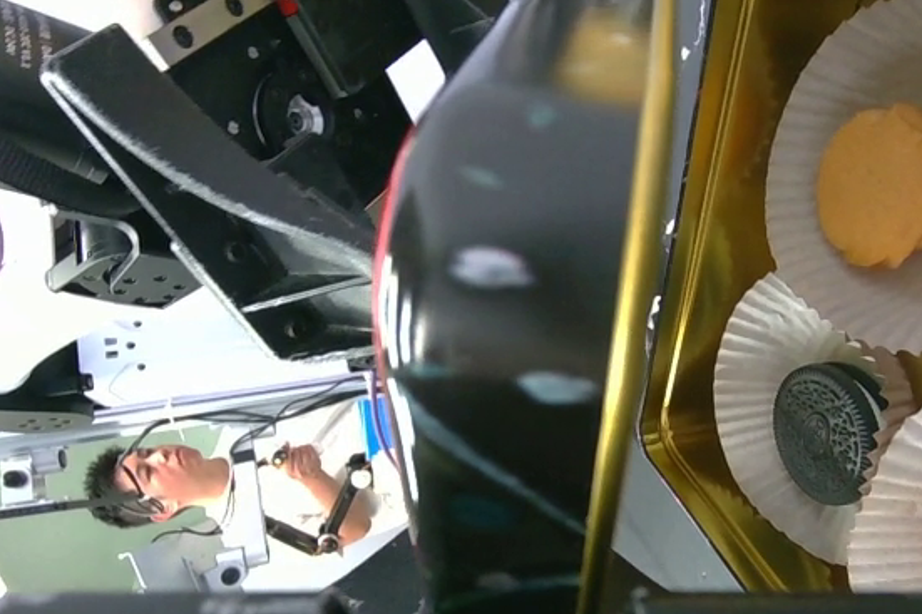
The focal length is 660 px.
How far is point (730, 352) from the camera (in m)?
0.24
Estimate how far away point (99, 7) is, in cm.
18.5
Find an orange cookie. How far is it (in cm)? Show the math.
Pixel: (891, 168)
Edges: (875, 265), (900, 104)
Span in the image = sqrt((900 - 875)^2 + (265 - 104)^2) = 163 px
Real span: about 4.1 cm
Distance from the camera = focal length * real span / span in the image = 660 * 4.1 / 163 = 16.6 cm
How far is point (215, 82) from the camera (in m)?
0.21
